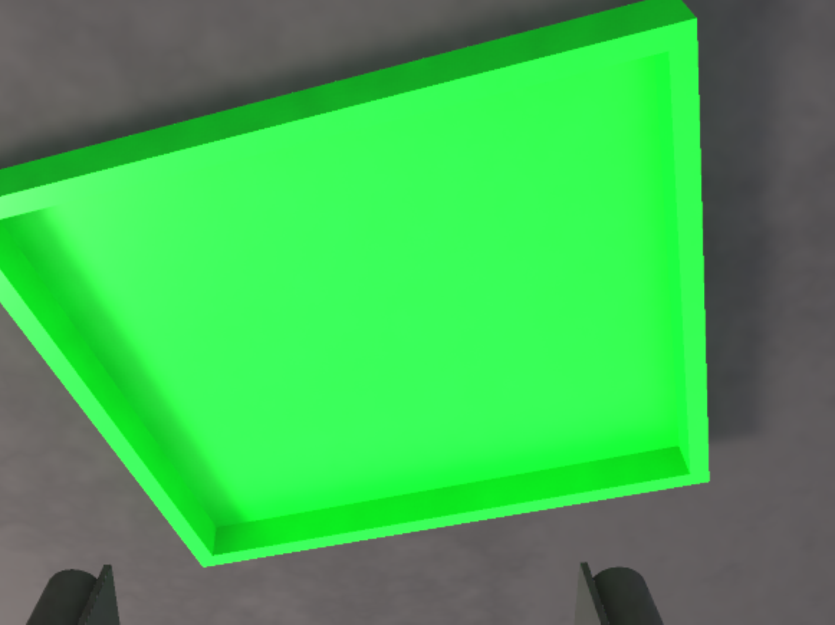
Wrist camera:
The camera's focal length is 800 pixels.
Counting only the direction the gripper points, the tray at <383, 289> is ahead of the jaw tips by 0.11 m.
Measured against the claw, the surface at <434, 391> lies right.
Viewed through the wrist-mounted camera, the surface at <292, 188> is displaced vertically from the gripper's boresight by 0.05 m up.
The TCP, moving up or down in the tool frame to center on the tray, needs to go 0.02 m up.
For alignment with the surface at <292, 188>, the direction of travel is left.
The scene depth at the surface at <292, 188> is 0.23 m.
